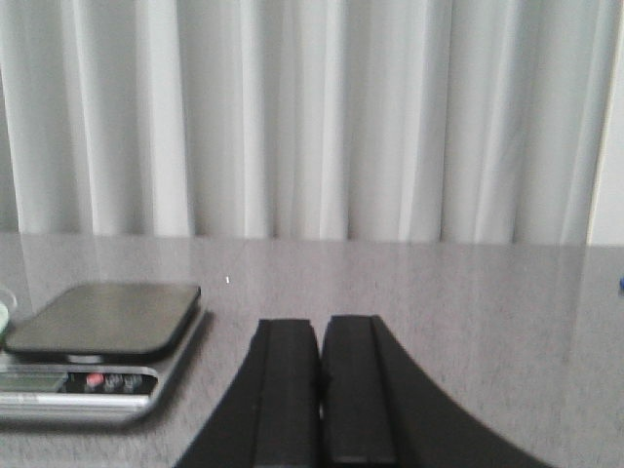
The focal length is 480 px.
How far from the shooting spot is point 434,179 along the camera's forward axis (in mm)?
796

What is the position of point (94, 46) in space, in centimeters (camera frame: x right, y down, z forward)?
(-33.7, -27.7, 76.1)

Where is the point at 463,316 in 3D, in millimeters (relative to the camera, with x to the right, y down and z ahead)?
(170, 103, 529)

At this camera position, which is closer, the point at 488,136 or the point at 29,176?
the point at 488,136

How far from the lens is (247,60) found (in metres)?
0.755

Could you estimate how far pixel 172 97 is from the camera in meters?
0.776

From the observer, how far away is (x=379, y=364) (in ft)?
0.304

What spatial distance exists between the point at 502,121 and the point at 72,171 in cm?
72.5

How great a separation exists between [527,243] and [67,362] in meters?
0.721

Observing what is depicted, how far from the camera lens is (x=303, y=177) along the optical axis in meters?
0.815

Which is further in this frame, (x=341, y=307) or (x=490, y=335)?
(x=341, y=307)

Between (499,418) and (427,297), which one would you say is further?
(427,297)

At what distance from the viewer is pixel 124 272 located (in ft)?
2.145

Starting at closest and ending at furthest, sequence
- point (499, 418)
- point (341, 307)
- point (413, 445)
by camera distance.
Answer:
point (413, 445)
point (499, 418)
point (341, 307)

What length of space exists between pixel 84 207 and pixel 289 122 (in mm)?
397

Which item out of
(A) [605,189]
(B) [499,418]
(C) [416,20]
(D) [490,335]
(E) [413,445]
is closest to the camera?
(E) [413,445]

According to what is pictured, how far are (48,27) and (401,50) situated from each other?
0.562 metres

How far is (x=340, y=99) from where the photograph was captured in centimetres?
76.2

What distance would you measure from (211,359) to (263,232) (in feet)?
1.350

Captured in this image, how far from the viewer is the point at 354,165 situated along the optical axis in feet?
2.646

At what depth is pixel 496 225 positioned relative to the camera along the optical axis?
812mm

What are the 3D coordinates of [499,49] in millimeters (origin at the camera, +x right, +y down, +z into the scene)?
(292, -266, 741)

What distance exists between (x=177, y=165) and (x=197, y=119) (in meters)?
0.083
